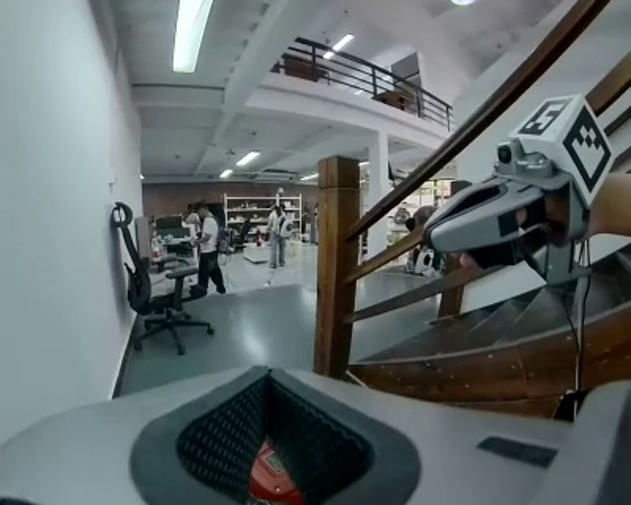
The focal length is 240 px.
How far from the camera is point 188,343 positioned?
166.1 cm

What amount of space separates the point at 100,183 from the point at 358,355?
2.185 metres

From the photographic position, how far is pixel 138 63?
1525mm

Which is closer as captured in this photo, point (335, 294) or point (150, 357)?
point (335, 294)

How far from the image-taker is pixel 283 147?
14.713 ft

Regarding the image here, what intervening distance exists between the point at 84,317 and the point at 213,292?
2.383m

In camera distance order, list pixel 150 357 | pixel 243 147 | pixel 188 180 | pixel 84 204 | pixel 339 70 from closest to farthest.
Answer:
pixel 84 204, pixel 150 357, pixel 339 70, pixel 243 147, pixel 188 180

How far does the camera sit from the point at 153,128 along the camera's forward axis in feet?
10.155

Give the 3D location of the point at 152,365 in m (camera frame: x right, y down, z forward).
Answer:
(-1.105, 0.803, 1.308)

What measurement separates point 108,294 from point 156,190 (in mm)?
4310

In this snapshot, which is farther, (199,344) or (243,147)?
(243,147)

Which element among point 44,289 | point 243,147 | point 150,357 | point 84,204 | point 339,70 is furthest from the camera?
point 243,147

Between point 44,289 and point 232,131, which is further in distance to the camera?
point 232,131

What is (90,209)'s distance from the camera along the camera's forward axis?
0.919m

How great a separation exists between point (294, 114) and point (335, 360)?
2.987m

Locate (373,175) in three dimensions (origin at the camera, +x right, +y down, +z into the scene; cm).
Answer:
(99.4, -128.4, 398.3)

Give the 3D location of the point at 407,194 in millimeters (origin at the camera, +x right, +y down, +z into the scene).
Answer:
(356, -218, 900)

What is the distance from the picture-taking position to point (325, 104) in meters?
3.095

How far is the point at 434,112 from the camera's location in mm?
4805

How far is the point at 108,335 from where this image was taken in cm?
100.6

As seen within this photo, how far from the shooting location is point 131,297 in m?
1.376

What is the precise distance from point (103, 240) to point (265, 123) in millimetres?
3391

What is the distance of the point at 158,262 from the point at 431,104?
5.950m
